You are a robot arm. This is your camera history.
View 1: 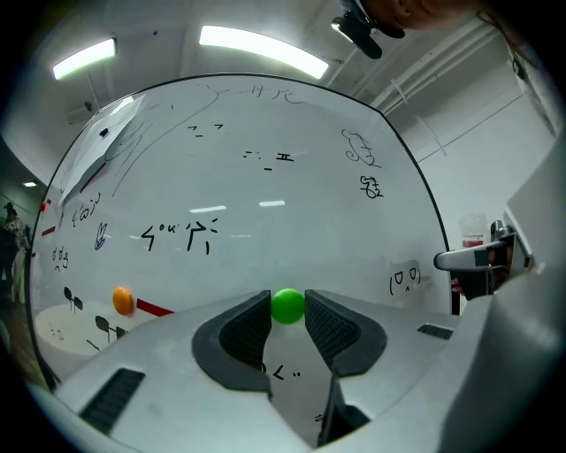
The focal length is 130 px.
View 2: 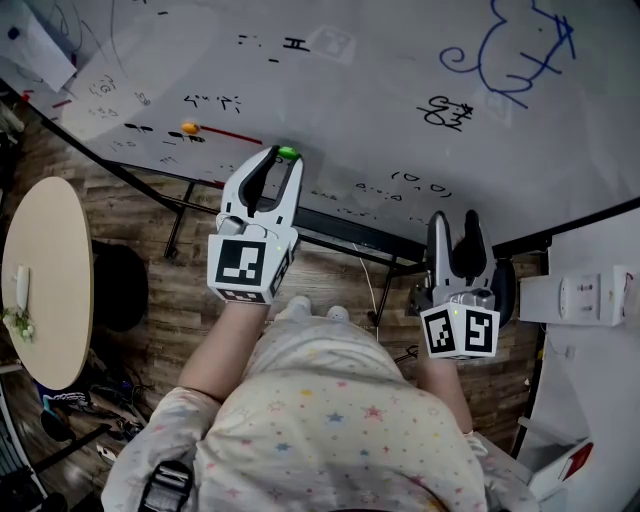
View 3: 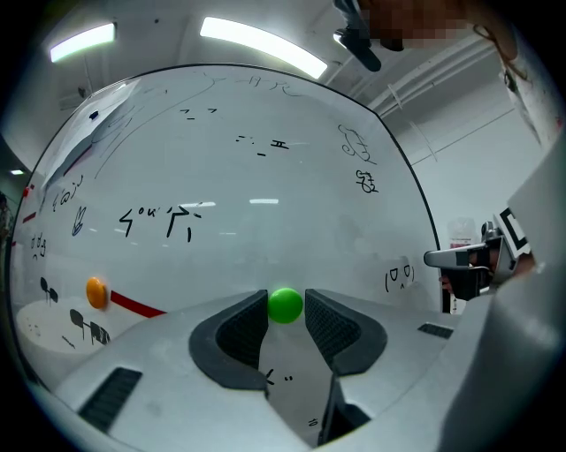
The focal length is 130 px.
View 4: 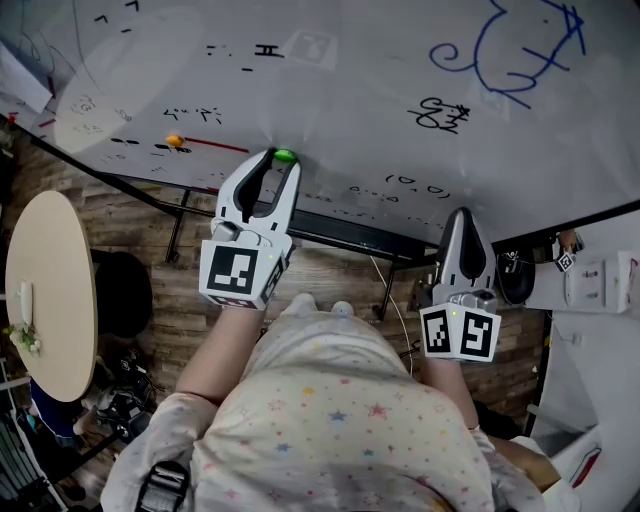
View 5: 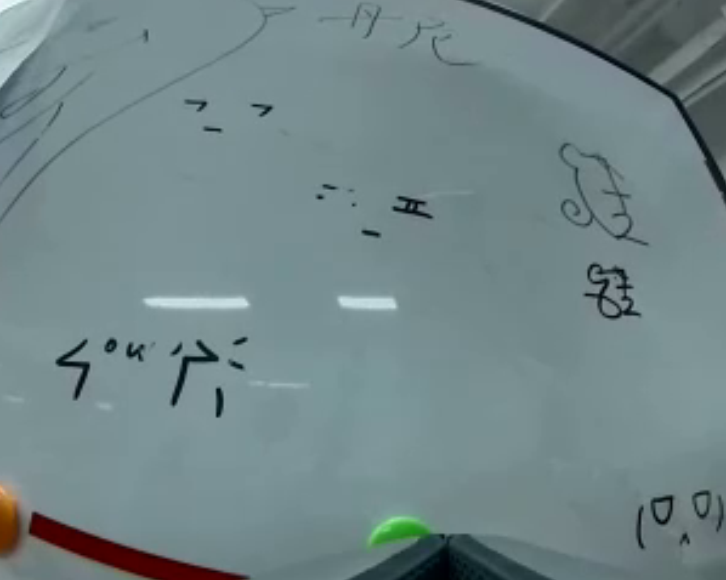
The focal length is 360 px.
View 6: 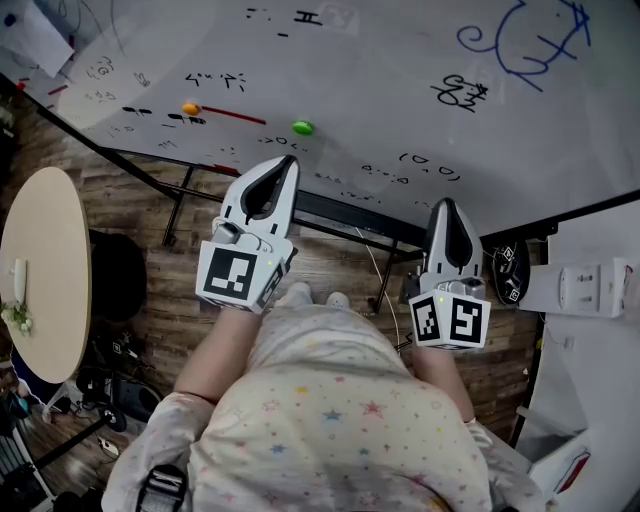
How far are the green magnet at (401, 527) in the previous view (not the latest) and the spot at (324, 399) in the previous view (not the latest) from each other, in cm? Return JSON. {"value_cm": 6.6}
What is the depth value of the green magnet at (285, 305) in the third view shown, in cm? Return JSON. {"value_cm": 10.0}
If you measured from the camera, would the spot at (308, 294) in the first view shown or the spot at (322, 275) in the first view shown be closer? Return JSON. {"value": "spot at (308, 294) in the first view shown"}
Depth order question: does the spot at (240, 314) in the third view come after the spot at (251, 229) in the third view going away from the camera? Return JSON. {"value": false}
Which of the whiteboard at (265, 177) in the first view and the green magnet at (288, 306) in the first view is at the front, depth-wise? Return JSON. {"value": "green magnet"}
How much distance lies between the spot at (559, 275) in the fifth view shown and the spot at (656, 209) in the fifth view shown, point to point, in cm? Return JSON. {"value_cm": 17.0}
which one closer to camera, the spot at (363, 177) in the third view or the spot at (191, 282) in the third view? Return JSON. {"value": "spot at (191, 282) in the third view"}
